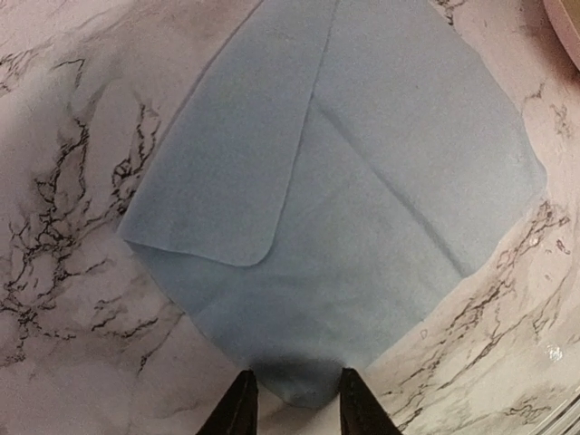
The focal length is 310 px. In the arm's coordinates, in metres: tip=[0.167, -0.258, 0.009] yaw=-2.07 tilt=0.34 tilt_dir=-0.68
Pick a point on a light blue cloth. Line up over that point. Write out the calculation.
Light blue cloth: at (345, 167)
Going straight down, the gripper lands at: (298, 378)
Offset right in the picture: about 0.015 m
Offset up in the picture: about 0.070 m
Picture right, in the arm's axes = (cos(yaw), sin(yaw)) = (cos(-2.07), sin(-2.07)) = (-0.479, -0.878)
Picture up, in the arm's axes = (-sin(yaw), cos(yaw)) = (0.878, -0.479)
Move = offset right * picture right + offset up * picture up = 0.015 * (-0.479, -0.878) + 0.070 * (0.878, -0.479) = (0.054, -0.047) m
Target = tip + move = (0.167, -0.258) + (0.054, -0.047) = (0.221, -0.305) m
Distance to move = sqrt(0.054^2 + (-0.047)^2) = 0.072 m
Already lined up (within 0.02 m)? 0.072 >= 0.02, so no
